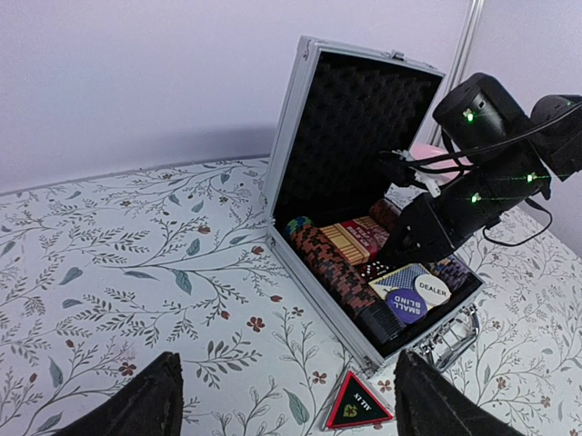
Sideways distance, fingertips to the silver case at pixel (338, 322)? For the silver case: 1.8 inches right.
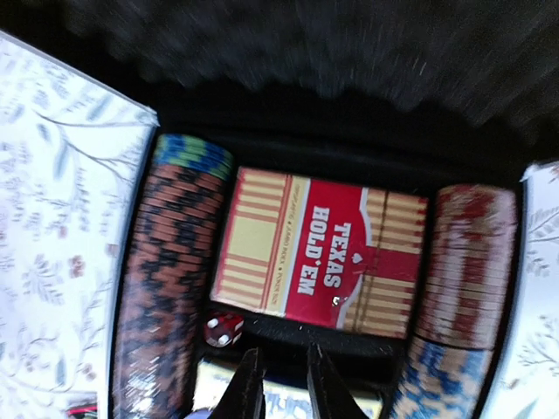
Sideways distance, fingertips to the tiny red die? For the tiny red die: 1.1 inches left.
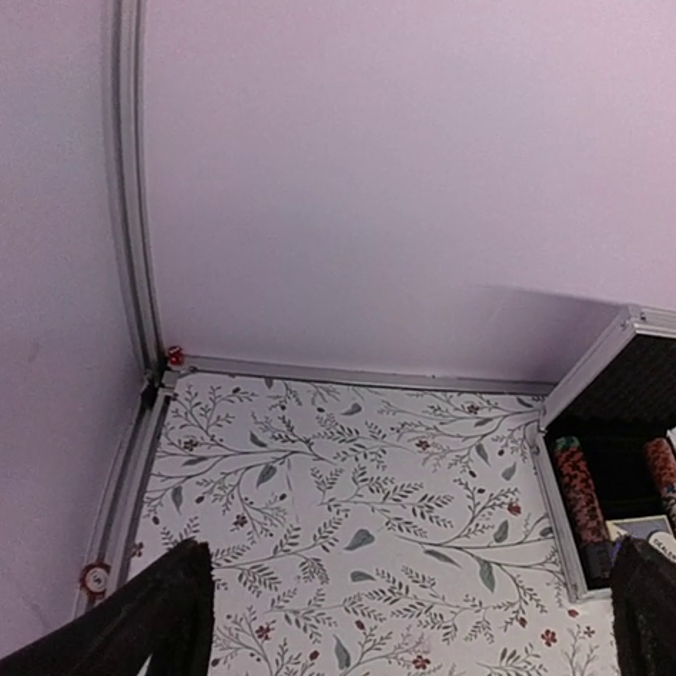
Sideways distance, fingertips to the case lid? For the case lid: 9.6 inches right.
